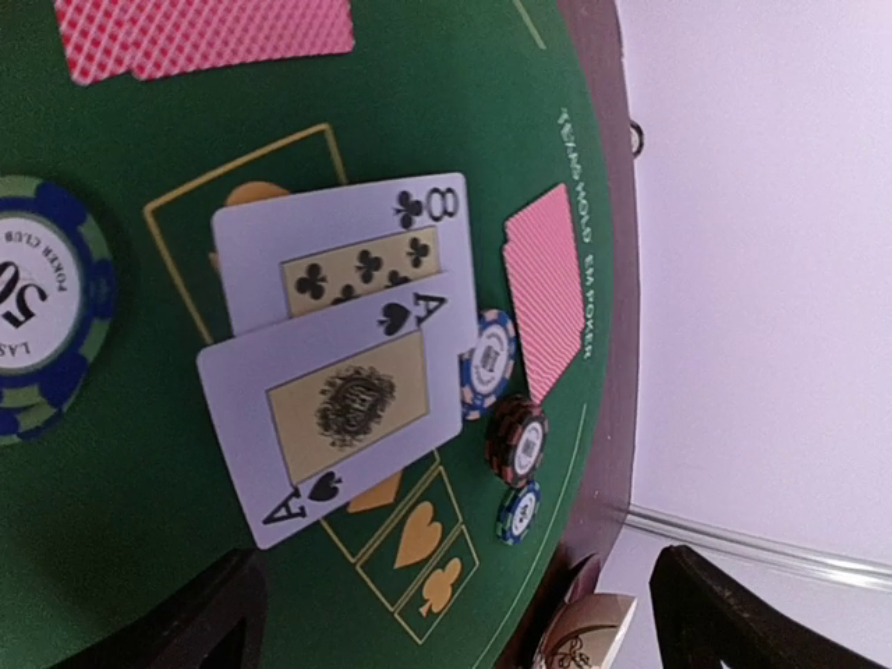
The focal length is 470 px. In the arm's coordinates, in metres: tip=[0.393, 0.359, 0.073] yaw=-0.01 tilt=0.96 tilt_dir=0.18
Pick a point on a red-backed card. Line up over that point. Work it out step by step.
Red-backed card: pixel (540, 250)
Spot straight below the gripper: (293, 494)
Error right in the picture ≈ 0.147 m
Error up in the picture ≈ 0.055 m
Picture right, in the arm's axes = (cos(yaw), sin(yaw)) = (cos(-0.01), sin(-0.01)) = (1.000, -0.010)
Picture up, in the arm's axes = (-sin(yaw), cos(yaw)) = (0.010, 1.000)
Move = error right × picture right + error up × picture up = 0.147 × (1.000, -0.010) + 0.055 × (0.010, 1.000) = (0.148, 0.054) m
Target = tip + move = (0.393, 0.359) + (0.148, 0.054) = (0.541, 0.413) m
Length of the move = √(0.148² + 0.054²) = 0.158 m
Lined up before the move (within 0.02 m)? 0.158 ≥ 0.02, so no
